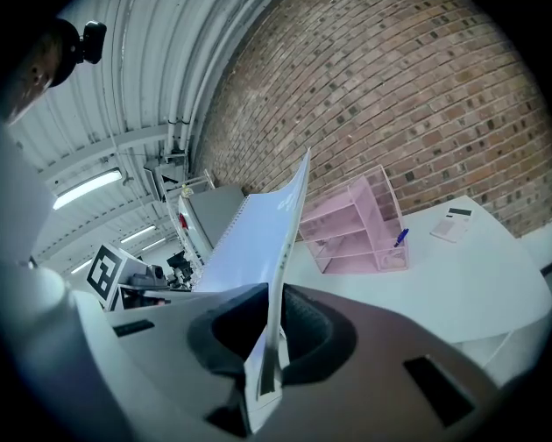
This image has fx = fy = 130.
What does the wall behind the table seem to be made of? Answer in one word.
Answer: Brick
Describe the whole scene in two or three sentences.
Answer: A gripper holds a spiral-bound notebook in front of a white table. On the table are a pink organizer with a blue pen and a pale pink calculator. Behind them is a brick wall, and to the left is a room with a corrugated ceiling and strip lights.
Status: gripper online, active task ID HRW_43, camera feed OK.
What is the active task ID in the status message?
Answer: HRW_43
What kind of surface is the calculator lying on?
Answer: A white tabletop
Please identify which of pixel (378, 267) and pixel (349, 154) is nearest the camera.
Answer: Closer: pixel (378, 267)
